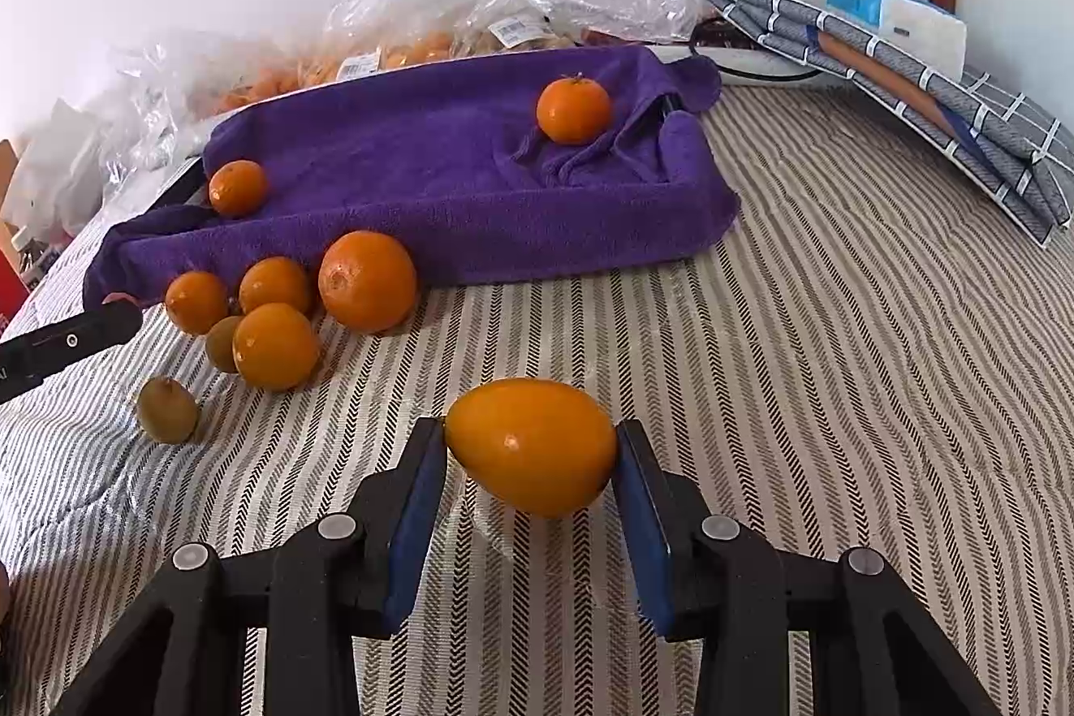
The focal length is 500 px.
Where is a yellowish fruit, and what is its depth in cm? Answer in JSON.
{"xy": [534, 442], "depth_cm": 10.0}
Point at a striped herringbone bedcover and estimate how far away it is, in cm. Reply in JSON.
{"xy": [877, 369], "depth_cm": 14.7}
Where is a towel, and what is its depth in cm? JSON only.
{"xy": [435, 157], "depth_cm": 29.0}
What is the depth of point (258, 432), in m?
0.166
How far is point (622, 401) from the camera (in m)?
0.157
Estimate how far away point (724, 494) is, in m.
0.127
